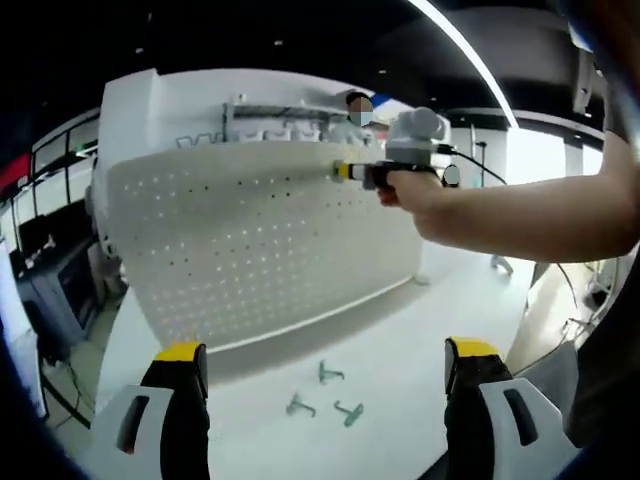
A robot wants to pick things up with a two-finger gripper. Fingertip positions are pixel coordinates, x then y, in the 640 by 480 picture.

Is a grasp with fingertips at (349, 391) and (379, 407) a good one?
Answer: No

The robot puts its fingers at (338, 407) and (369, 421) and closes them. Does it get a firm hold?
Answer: Yes

